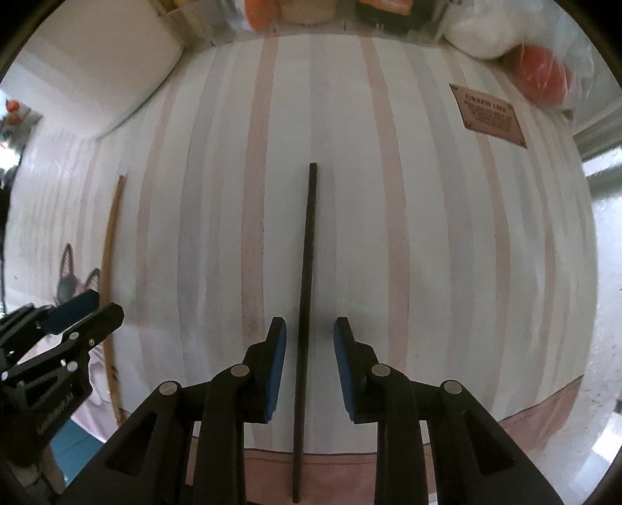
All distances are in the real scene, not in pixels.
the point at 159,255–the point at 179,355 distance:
7 centimeters
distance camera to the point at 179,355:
13 centimeters
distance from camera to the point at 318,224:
13 centimeters
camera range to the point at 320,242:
13 centimeters
